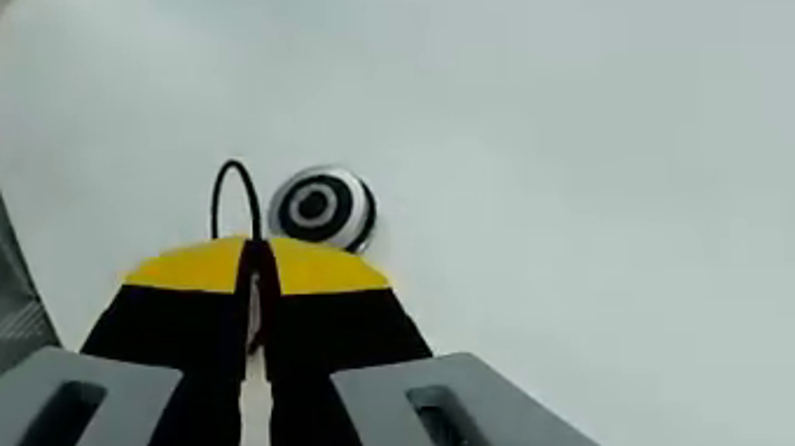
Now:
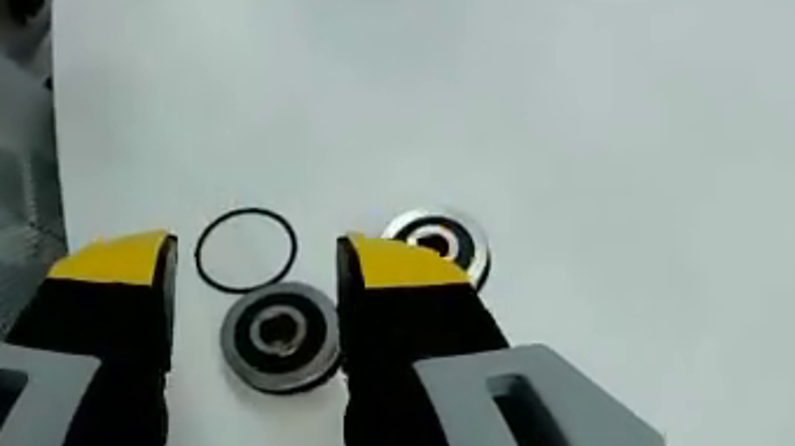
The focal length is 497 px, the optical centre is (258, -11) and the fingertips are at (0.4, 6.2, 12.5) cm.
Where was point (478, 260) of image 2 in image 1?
[358, 207]
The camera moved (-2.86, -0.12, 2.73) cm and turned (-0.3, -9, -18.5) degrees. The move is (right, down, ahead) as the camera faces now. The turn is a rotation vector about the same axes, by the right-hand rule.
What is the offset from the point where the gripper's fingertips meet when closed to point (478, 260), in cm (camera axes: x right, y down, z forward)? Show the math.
In image 1: (358, 207)
Lens distortion: too large to triangulate
Depth ≈ 14.0 cm
Right of the camera ≈ 7.5 cm
Down from the camera ≈ 9.3 cm
From the fingertips = (right, down, depth) − fingertips = (7.5, 9.3, 14.0) − (0.4, 6.2, 12.5) = (7.1, 3.1, 1.5) cm
Between the fingers? no
